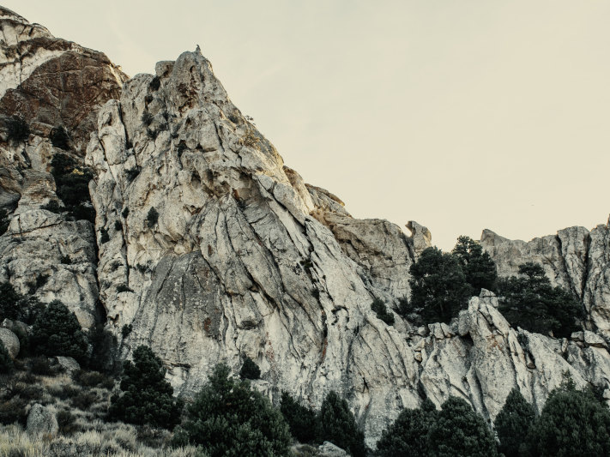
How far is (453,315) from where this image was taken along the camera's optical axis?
38240mm

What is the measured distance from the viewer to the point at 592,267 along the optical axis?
41.1 metres

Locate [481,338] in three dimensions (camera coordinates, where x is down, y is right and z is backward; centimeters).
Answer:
(840, 1352, -3083)

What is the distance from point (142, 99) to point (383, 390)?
47.9m

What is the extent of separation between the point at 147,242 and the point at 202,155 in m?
11.1

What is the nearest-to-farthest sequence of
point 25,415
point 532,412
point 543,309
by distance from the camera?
point 25,415, point 532,412, point 543,309

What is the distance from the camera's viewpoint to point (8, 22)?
71.5m

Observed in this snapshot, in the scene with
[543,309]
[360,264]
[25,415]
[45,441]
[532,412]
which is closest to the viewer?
[45,441]

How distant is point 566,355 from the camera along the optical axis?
104 ft

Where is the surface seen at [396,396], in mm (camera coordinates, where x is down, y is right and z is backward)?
(12039, 6563, -28790)

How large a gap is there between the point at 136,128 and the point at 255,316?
32.5m

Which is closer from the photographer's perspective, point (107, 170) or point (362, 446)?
point (362, 446)

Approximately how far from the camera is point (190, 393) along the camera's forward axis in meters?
31.0

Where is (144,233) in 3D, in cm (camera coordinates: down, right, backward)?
(54, -1719, -4280)

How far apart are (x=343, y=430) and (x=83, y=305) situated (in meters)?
27.9

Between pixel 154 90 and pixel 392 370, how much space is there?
4789 cm

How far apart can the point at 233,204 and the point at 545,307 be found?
101ft

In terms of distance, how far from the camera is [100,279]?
4115 cm

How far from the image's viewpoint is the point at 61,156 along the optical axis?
6005cm

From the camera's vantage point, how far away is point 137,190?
45194 mm

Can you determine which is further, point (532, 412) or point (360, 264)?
point (360, 264)

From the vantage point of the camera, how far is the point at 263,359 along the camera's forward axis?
33.6 metres

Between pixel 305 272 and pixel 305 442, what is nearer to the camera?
pixel 305 442
